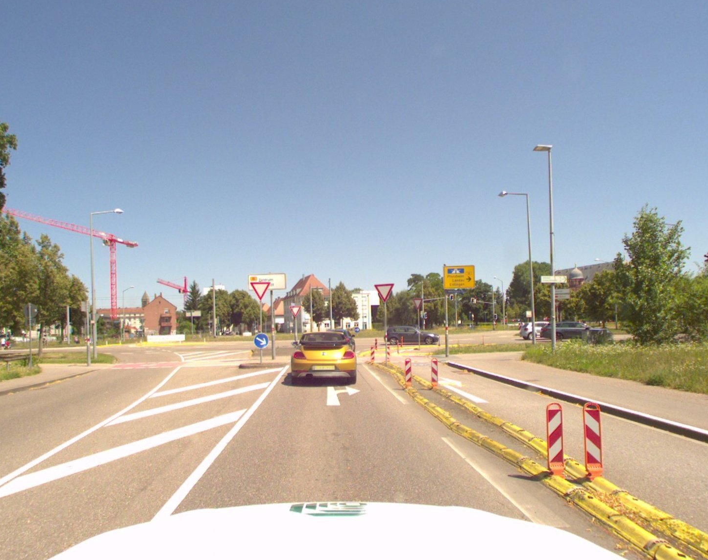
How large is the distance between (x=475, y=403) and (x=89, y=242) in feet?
95.9

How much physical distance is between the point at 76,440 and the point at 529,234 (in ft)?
96.1

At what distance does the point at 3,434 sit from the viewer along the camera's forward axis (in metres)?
7.29

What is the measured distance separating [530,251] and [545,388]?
2167 centimetres

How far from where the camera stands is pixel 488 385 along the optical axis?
1237cm

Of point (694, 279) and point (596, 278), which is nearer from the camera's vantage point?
point (694, 279)

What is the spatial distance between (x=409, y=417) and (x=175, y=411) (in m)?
4.46

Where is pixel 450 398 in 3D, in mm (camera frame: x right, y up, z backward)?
(1987, -2485, -10016)

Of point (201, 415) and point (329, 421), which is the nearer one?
point (329, 421)

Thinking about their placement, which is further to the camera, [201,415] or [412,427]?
[201,415]

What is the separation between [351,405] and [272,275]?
14.6 metres

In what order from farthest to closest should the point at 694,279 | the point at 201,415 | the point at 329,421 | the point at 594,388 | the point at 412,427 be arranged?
the point at 694,279
the point at 594,388
the point at 201,415
the point at 329,421
the point at 412,427

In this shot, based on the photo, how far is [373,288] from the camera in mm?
19257

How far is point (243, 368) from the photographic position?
17999mm

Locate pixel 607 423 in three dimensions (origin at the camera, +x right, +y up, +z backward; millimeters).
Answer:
(3850, -2194, -7401)

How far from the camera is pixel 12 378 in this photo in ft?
54.8

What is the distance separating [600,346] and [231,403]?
15561 millimetres

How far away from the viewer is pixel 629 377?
11.7 metres

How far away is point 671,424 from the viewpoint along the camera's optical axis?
704 cm

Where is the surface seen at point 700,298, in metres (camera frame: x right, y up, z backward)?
(14.53, -0.85, -21.16)

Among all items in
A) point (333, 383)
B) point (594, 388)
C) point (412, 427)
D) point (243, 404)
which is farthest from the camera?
point (333, 383)

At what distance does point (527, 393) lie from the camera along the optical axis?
10.8 m

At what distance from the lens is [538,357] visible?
17410 millimetres
